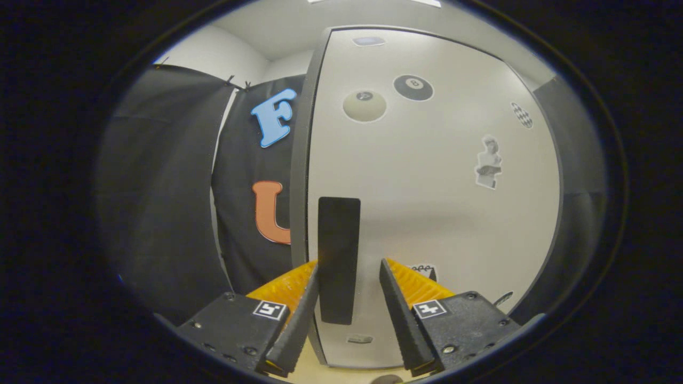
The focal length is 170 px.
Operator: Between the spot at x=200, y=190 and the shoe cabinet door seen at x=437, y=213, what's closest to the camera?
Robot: shoe cabinet door seen at x=437, y=213
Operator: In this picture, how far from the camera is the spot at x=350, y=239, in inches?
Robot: 5.0
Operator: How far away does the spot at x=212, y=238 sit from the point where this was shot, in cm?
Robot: 74.0
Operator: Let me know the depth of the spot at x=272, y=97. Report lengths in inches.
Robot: 29.3
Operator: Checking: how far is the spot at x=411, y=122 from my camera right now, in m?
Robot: 0.159
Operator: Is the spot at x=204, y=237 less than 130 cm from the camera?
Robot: yep
